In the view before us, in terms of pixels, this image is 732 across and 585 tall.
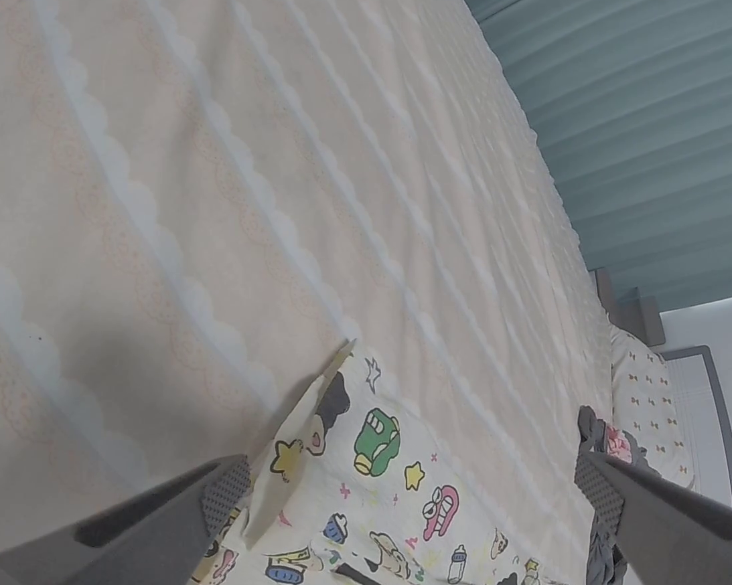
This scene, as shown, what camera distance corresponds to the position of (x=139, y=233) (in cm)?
15.9

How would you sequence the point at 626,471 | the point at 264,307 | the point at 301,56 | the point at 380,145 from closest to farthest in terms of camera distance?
1. the point at 626,471
2. the point at 264,307
3. the point at 301,56
4. the point at 380,145

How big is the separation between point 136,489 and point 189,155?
17.5cm

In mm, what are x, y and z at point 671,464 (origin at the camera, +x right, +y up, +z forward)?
(1028, -604, 840)

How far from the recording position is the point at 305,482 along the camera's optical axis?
155 mm

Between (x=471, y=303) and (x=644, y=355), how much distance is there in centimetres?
129.4

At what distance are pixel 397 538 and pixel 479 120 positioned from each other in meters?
0.657

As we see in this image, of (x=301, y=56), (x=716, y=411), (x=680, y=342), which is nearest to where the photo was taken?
(x=301, y=56)

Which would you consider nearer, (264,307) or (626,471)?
(626,471)

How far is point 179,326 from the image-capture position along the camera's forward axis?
167mm

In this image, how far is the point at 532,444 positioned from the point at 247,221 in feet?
1.496

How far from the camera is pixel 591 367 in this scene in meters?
0.832

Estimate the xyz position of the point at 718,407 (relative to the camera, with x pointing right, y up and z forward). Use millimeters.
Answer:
(1413, -484, 940)

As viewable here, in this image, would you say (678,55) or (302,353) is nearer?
(302,353)

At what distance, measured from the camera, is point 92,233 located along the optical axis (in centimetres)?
14.1

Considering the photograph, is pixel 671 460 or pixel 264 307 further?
pixel 671 460

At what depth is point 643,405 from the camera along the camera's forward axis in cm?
99.3

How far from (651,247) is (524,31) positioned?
1167 millimetres

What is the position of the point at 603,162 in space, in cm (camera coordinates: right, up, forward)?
(98.3, 55.0, 119.7)

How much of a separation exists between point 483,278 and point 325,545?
0.355 meters

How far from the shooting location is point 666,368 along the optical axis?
1.175m

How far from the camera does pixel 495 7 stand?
0.993 m

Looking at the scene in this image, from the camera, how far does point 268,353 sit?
0.201m
